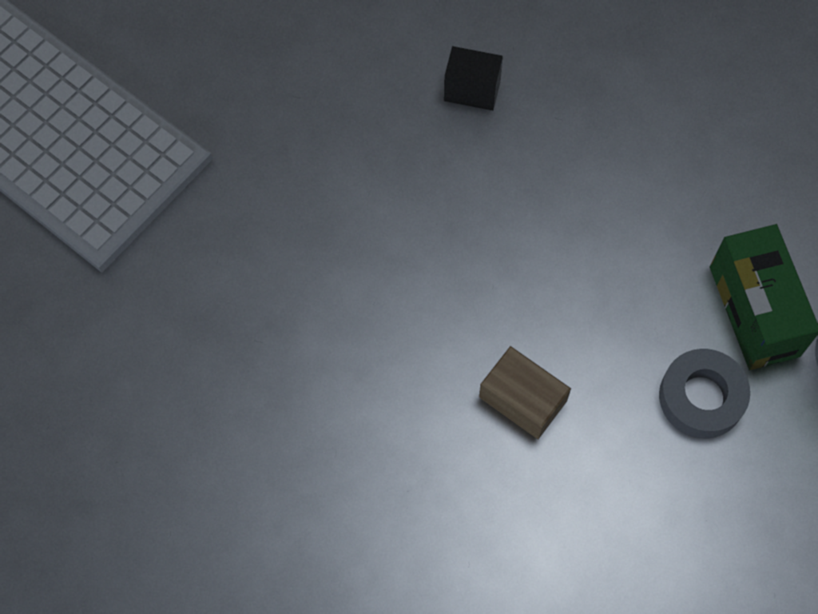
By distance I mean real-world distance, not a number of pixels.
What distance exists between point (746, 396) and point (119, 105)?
1.800ft

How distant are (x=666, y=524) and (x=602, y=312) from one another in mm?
170

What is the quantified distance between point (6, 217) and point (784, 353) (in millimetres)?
619

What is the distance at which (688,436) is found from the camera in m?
0.977

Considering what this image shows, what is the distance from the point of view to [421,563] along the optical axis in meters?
0.944

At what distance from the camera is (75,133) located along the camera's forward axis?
106.1 centimetres

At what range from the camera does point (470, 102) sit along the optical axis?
108.0cm

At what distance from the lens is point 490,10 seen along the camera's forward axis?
3.675 ft

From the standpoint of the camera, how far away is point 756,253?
96.9 cm

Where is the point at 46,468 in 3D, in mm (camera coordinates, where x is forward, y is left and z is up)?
(974, 270, -120)

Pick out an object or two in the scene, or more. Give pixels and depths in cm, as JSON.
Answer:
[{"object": "block", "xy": [524, 392], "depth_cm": 95.5}, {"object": "box", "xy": [764, 297], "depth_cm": 95.6}]

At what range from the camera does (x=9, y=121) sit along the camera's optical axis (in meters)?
1.067

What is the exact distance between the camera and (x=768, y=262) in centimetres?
96.6

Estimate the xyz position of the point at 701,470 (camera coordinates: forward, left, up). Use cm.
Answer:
(96.7, -21.7, -12.1)

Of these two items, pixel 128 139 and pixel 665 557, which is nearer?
pixel 665 557

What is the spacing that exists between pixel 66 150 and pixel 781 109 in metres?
0.586
